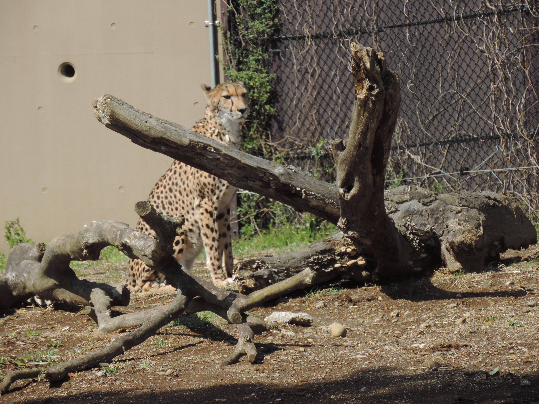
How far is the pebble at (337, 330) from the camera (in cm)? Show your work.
Opposite edges: (331, 330), (346, 330)
Actual span ≈ 7.3 cm
Apparent span = 346 - 331 = 15 px
Focal length ≈ 5410 px
Distance = focal length × actual span / apparent span = 5410 × 7.3 / 15 = 2632.9 cm
